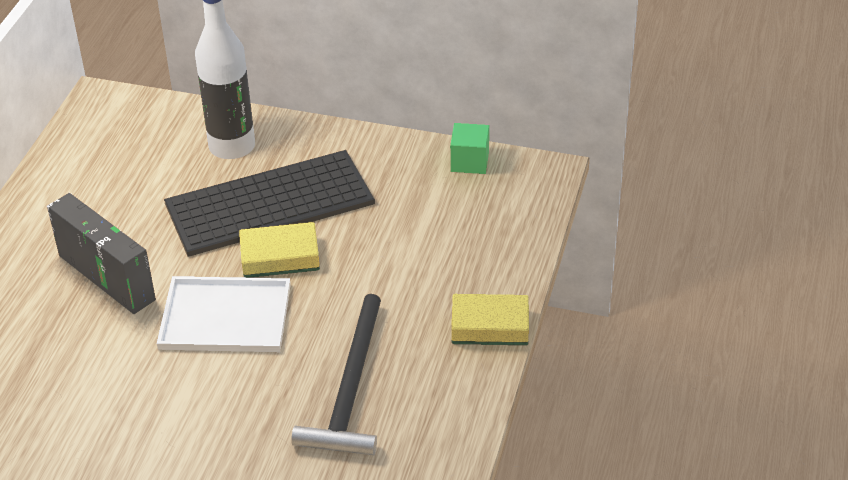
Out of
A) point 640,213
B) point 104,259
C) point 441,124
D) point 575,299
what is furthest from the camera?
point 640,213

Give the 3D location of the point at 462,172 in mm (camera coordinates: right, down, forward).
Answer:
(61, -107, 2477)

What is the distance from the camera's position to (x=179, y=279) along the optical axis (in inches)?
90.49

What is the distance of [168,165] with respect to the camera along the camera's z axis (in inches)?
98.63

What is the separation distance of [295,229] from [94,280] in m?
0.305

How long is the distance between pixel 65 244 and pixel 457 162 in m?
0.616

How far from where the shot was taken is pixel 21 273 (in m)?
2.330

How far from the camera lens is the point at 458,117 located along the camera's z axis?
2989 mm

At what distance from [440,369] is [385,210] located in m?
0.341

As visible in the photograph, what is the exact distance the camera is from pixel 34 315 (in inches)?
89.22

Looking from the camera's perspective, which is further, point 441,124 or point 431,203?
point 441,124

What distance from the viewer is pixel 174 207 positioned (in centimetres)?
241.1

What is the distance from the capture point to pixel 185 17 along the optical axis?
9.857 feet

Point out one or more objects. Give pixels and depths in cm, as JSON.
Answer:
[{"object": "sponge", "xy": [279, 250], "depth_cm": 230.8}, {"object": "box", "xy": [102, 253], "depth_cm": 222.7}]

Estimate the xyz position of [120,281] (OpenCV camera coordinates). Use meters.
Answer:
(-0.433, 0.059, 2.233)

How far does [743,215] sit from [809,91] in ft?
1.621

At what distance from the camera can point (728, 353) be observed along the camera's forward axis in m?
3.162

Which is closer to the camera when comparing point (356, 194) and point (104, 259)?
point (104, 259)
